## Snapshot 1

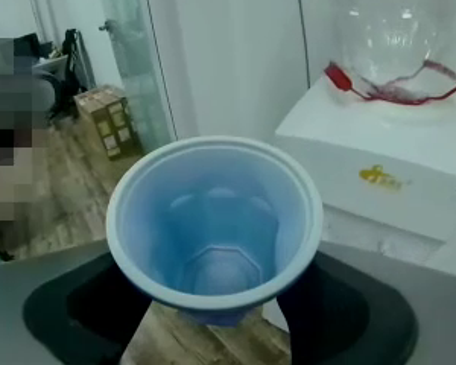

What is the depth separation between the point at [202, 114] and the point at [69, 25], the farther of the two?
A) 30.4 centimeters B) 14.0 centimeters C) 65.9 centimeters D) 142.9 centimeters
D) 142.9 centimeters
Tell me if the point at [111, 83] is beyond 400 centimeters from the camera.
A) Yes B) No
B) No
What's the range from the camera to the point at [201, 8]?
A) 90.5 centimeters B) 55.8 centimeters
B) 55.8 centimeters
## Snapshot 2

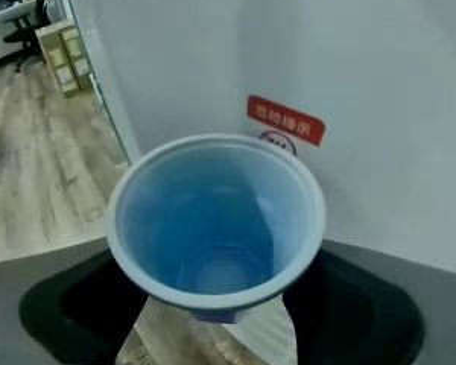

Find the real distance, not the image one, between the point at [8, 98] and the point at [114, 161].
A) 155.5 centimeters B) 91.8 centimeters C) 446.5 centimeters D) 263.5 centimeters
A) 155.5 centimeters
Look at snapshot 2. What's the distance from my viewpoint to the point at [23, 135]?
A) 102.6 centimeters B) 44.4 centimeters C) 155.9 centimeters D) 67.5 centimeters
A) 102.6 centimeters
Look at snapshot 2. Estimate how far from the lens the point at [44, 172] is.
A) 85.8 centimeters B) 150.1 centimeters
A) 85.8 centimeters
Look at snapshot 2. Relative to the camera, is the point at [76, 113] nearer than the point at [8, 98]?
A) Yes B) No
A) Yes
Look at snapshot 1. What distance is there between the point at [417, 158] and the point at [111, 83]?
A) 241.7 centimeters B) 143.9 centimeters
A) 241.7 centimeters
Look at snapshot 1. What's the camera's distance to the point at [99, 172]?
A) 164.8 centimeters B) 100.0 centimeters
A) 164.8 centimeters
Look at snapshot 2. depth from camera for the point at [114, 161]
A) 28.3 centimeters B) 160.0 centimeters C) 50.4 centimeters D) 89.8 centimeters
D) 89.8 centimeters
